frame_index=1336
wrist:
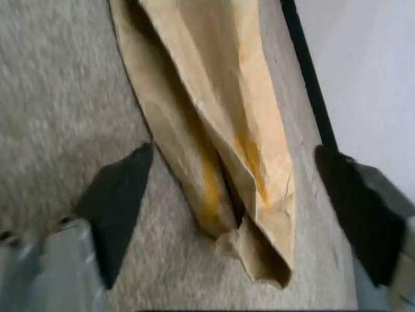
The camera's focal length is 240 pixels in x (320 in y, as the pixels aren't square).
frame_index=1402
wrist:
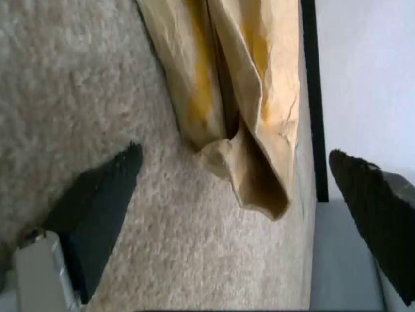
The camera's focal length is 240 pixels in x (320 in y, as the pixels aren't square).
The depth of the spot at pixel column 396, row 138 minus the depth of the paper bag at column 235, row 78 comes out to 686 millimeters.
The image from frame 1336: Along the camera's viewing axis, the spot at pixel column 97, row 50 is 142 millimeters out.
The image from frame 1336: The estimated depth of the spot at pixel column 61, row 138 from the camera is 114 millimeters.
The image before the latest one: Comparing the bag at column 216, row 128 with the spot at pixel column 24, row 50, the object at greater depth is the bag at column 216, row 128.
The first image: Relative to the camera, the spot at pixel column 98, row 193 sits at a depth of 88 millimeters.
